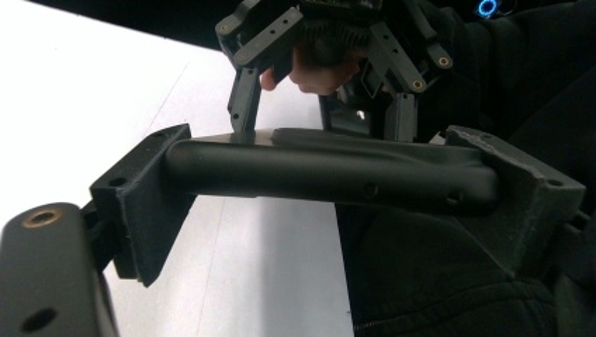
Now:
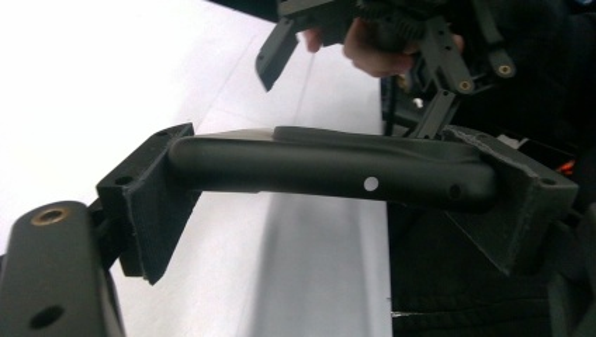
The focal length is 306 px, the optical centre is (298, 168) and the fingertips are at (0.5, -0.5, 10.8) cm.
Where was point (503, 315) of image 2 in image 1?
[458, 307]
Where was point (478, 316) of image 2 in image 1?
[435, 313]
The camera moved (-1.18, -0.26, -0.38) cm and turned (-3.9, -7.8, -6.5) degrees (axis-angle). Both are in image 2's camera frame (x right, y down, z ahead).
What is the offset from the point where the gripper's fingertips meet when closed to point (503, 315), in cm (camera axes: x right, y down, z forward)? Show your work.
Same point in image 1: (458, 307)
Lens distortion: small, but the point shifts too little to triangulate reliably
Depth ~ 22.9 cm
Right of the camera ~ 15.6 cm
Down from the camera ~ 11.1 cm
From the fingertips = (right, down, depth) - fingertips = (15.6, 11.1, 22.9) - (0.5, -0.5, 10.8) = (15.1, 11.6, 12.1) cm
Would the fingertips close on that exact spot? no
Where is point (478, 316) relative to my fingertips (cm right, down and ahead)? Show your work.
Same point in image 1: (435, 313)
Lens distortion: small, but the point shifts too little to triangulate reliably
Depth ~ 23.7 cm
Right of the camera ~ 14.1 cm
Down from the camera ~ 11.6 cm
From the fingertips = (right, down, depth) - fingertips = (14.1, 11.6, 23.7) - (0.5, -0.5, 10.8) = (13.6, 12.1, 12.9) cm
Would the fingertips close on that exact spot? no
